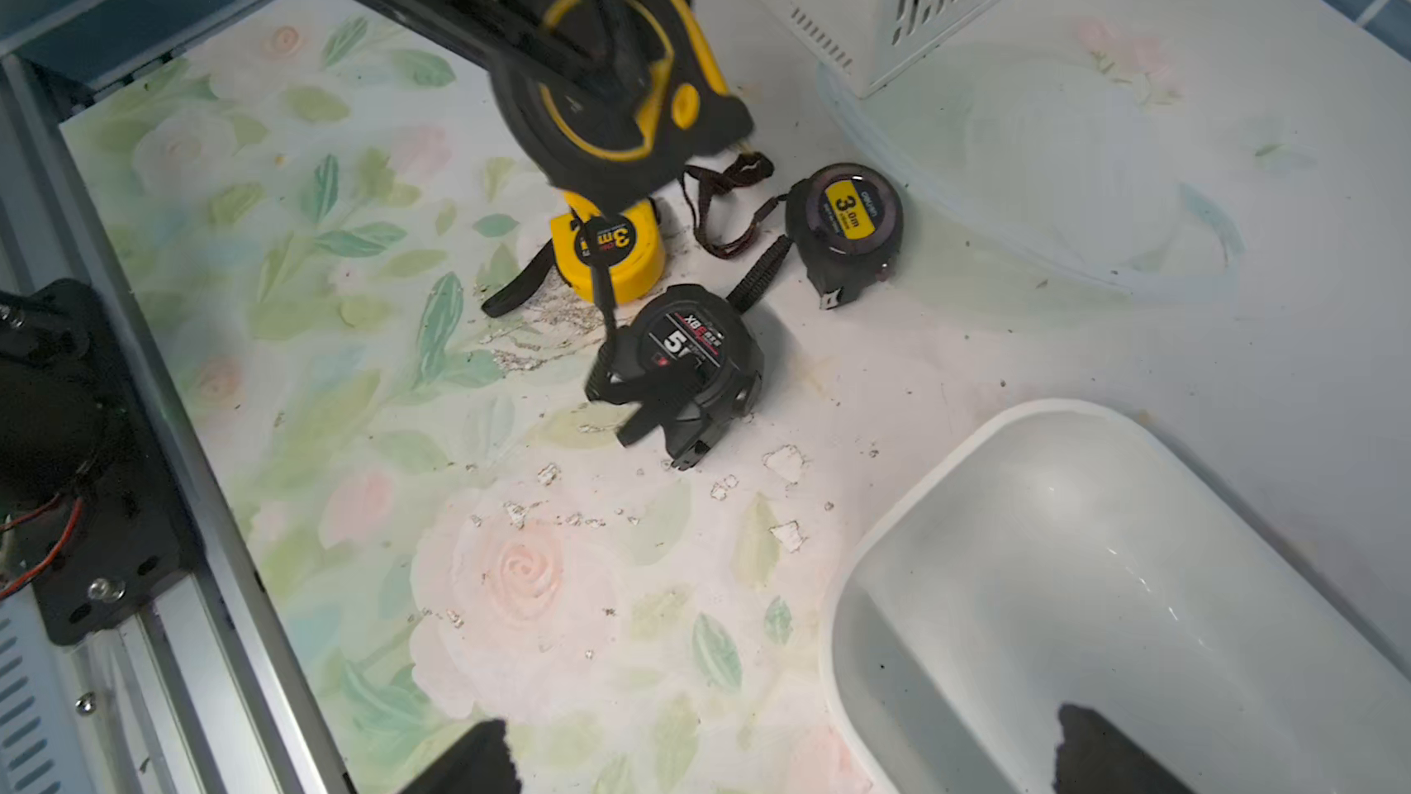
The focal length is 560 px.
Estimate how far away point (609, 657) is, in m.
0.271
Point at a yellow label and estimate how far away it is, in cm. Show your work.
Location: (842, 192)
Edges: (835, 183), (863, 237)
Size in pixels = √((863 − 835)² + (237 − 183)²) = 61 px
Physical size ≈ 3.2 cm
Distance from the camera = focal length × physical size / size in pixels = 560 × 3.2 / 61 = 29.4 cm
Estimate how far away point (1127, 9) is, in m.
0.371
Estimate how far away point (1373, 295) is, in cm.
30.9
